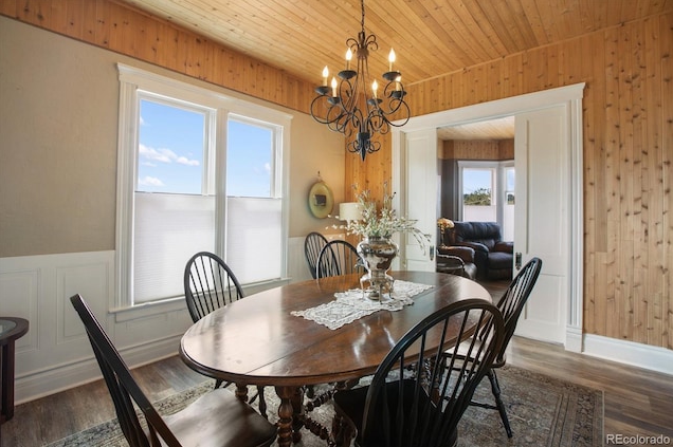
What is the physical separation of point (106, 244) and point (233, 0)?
7.14ft

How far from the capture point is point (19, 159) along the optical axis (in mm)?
2189

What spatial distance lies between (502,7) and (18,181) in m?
3.82

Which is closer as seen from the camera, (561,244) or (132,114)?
(132,114)

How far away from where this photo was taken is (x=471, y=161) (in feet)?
23.9

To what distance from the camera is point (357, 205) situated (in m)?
3.84

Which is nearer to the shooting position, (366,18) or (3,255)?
(3,255)

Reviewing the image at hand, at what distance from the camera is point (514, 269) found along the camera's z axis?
11.4 feet

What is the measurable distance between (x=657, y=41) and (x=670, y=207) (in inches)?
55.0

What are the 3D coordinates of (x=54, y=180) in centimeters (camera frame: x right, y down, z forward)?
(-204, -31, 233)

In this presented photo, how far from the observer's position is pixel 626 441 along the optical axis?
1.81 metres

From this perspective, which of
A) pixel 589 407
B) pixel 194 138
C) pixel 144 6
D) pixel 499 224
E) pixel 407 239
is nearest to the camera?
pixel 589 407

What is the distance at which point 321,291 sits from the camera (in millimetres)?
2208

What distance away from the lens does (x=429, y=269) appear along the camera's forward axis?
13.5 feet

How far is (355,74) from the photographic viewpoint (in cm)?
183

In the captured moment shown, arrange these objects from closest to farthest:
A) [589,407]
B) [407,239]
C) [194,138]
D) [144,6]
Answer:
1. [589,407]
2. [144,6]
3. [194,138]
4. [407,239]

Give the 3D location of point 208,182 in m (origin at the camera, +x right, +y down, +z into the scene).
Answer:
(-1.30, -0.42, 3.27)

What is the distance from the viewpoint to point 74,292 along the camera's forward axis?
7.96 feet

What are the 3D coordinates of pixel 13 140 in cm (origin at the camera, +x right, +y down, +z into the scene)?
(-217, -56, 216)

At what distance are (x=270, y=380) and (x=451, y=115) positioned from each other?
143 inches

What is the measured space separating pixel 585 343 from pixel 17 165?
188 inches

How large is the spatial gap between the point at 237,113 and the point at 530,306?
3.70 m

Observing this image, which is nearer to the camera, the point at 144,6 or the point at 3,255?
the point at 3,255
